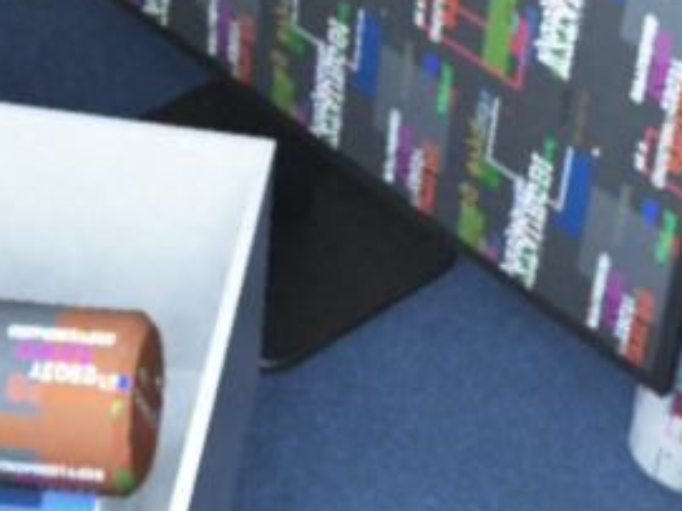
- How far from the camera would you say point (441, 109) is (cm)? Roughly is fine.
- 113 cm
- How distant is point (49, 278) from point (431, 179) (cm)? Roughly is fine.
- 21 cm
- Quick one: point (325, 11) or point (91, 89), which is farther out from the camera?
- Point (91, 89)
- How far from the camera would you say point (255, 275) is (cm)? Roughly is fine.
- 111 cm
